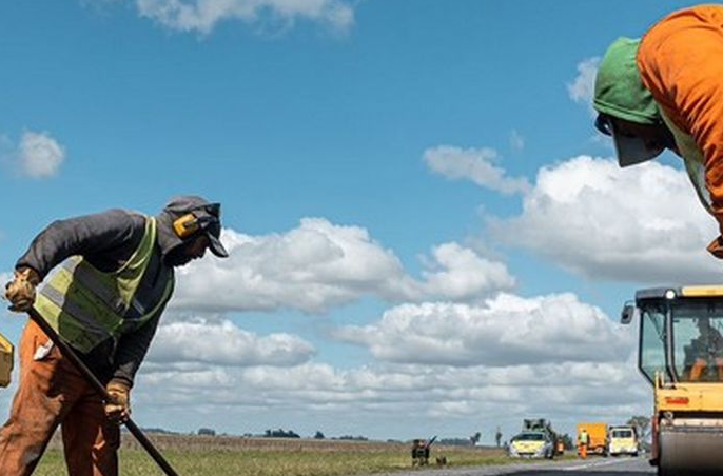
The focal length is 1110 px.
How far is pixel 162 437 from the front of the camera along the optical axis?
76.9 meters

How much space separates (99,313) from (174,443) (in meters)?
58.9

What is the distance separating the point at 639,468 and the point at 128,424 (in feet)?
87.1

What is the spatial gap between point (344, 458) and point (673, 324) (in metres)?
20.2

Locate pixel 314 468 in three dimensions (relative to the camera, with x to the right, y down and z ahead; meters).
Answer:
(-1.09, 5.30, 25.37)

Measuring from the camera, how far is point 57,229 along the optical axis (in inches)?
191

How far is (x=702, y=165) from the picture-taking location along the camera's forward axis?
9.51ft

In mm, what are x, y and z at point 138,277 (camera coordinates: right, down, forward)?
(-1070, 188, 5233)

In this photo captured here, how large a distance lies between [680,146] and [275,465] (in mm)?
23963

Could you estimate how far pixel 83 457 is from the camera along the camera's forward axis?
522 cm

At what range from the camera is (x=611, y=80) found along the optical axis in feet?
9.86

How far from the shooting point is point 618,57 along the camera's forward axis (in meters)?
3.02

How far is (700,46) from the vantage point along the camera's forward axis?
9.02ft

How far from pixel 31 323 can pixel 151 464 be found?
55.9 feet

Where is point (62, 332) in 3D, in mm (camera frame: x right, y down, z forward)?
(-1408, 443, 5084)

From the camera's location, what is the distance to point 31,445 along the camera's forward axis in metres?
4.98

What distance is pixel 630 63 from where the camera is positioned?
2986mm
